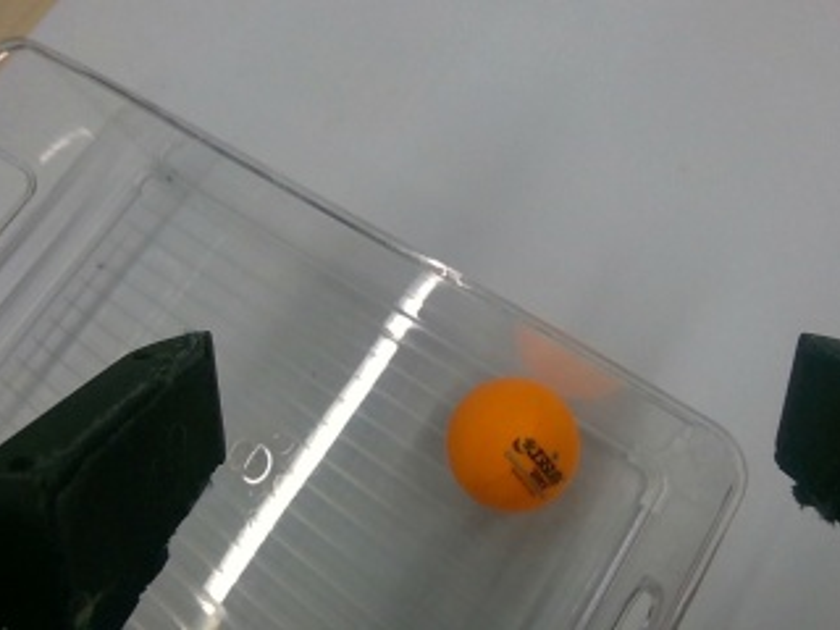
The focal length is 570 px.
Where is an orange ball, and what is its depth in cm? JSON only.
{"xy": [513, 439], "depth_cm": 16.4}
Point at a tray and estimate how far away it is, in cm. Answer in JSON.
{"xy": [95, 234], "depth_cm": 25.9}
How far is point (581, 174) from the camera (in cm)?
22.8
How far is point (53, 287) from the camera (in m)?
0.25
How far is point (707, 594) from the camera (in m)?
0.17
